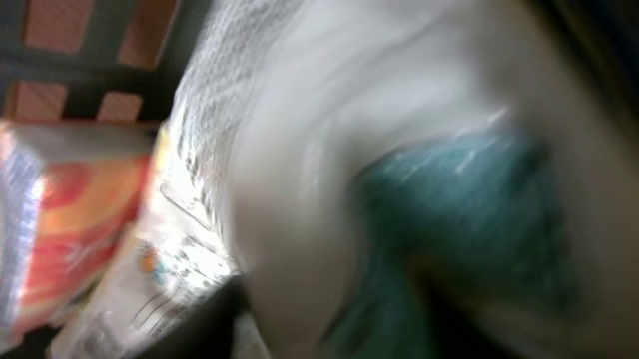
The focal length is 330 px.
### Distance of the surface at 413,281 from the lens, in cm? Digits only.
7.7

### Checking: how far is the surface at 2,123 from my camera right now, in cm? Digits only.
8.1

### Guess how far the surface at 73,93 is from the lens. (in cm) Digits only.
9.3

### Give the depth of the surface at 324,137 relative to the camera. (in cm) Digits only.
7.8

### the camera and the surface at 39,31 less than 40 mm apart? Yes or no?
No.

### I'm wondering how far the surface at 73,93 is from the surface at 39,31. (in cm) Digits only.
1.9

